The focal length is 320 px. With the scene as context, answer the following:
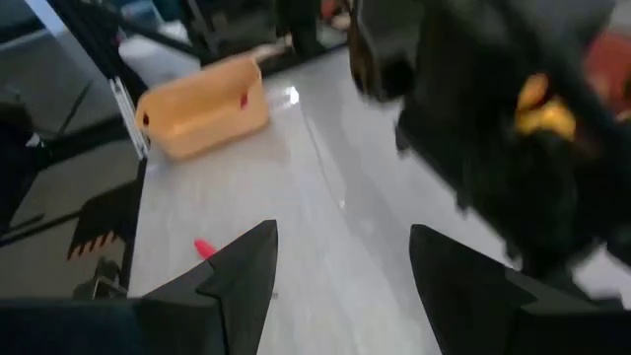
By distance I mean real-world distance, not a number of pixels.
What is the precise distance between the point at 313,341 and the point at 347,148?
0.26 m

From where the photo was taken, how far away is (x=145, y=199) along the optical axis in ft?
1.54

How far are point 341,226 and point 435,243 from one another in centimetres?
26.8

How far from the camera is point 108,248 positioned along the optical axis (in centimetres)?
165.3

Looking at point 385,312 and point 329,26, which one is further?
point 329,26

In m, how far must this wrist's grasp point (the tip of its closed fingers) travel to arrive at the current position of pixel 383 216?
0.25

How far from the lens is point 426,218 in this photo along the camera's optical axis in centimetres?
33.5

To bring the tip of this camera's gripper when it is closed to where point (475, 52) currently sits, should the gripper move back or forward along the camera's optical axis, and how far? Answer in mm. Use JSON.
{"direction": "forward", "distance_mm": 27}

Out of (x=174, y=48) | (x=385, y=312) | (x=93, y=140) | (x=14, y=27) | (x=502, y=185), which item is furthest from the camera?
(x=14, y=27)

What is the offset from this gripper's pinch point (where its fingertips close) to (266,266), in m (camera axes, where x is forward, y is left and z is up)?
(-0.022, 0.025, -0.005)

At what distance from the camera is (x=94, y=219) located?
1.86m

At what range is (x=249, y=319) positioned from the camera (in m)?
0.07

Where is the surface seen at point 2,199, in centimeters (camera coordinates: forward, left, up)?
(208.1, 207.3, -12.7)

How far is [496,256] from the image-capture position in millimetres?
288

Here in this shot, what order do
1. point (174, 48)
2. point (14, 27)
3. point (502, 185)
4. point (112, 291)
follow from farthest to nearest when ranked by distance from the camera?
point (14, 27) > point (174, 48) > point (112, 291) > point (502, 185)

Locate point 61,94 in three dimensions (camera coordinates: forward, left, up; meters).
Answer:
(3.236, 2.625, 0.883)

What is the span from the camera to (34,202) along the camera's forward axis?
2181 millimetres

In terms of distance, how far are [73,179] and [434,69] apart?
108.99 inches

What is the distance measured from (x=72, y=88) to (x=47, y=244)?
2.21 meters

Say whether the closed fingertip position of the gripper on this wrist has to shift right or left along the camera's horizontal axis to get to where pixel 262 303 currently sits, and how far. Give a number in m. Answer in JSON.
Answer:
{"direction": "left", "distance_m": 0.026}

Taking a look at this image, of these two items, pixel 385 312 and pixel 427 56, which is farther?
pixel 385 312

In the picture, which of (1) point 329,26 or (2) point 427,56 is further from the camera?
(1) point 329,26

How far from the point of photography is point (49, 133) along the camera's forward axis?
2.187 ft

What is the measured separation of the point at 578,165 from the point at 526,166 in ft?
0.08

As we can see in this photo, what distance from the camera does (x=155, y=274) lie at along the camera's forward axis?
36.6cm

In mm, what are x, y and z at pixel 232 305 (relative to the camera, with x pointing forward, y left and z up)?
(63, 17, -25)

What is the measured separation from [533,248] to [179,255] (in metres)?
0.35
